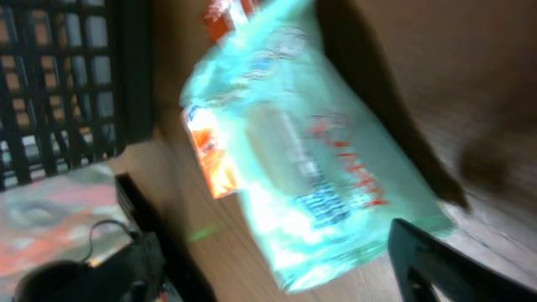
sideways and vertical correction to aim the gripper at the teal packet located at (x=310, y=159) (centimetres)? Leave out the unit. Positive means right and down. [+2, -2]
